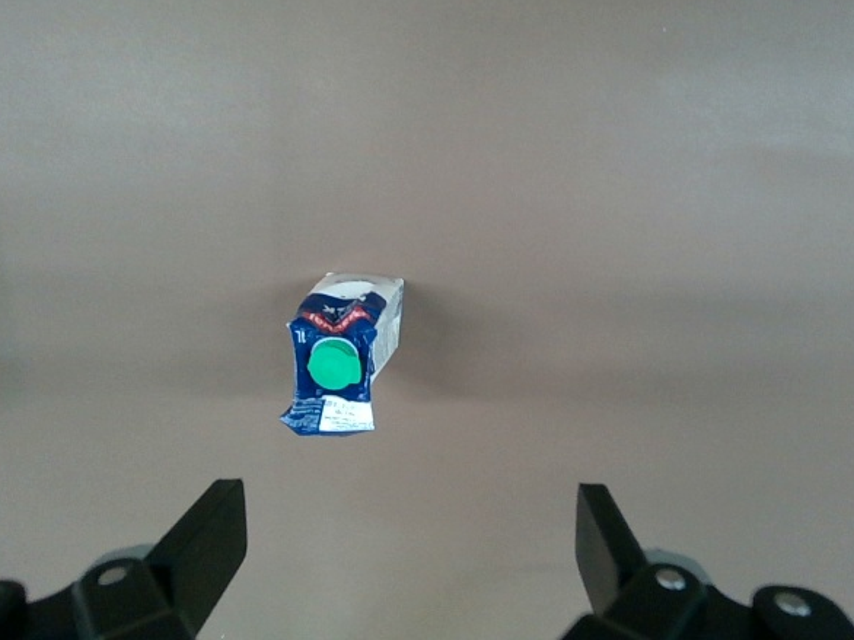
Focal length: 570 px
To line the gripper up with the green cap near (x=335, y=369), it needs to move 6 cm left.
